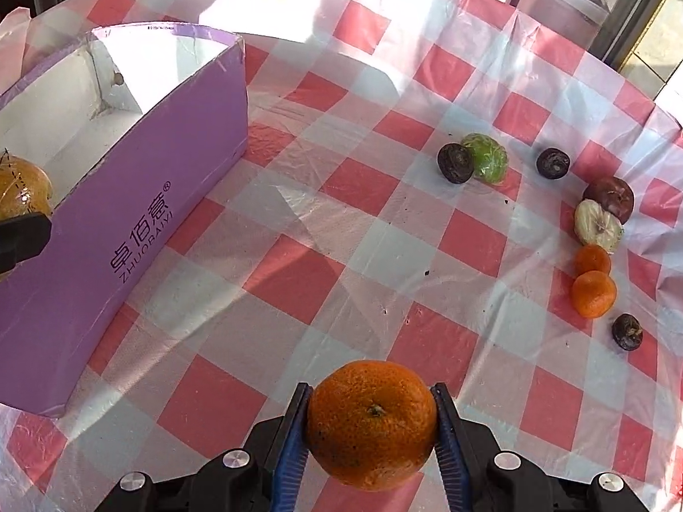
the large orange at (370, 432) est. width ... 3.8 cm
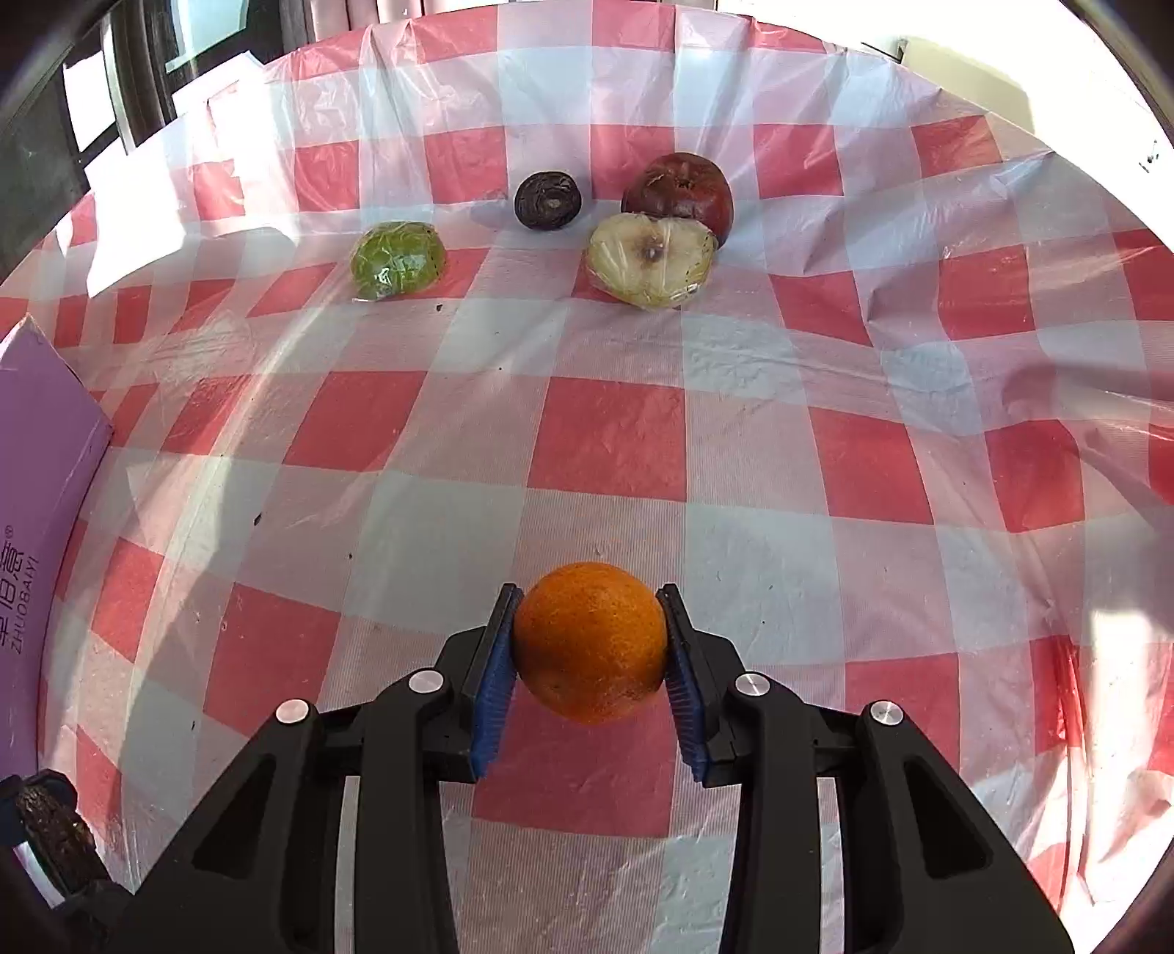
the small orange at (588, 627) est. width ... 3.5 cm
